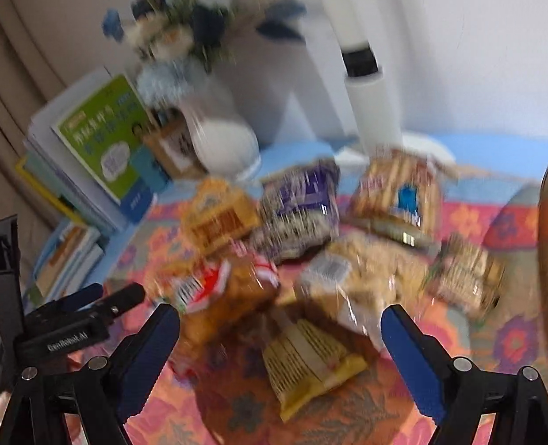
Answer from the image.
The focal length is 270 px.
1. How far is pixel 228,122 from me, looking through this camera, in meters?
0.361 meters
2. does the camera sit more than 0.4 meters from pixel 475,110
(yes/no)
no
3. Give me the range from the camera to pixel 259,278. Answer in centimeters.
17.8 centimeters
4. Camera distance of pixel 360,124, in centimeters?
27.1 centimeters
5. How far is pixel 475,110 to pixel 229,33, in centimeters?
31.7 centimeters
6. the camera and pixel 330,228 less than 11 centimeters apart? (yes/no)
no
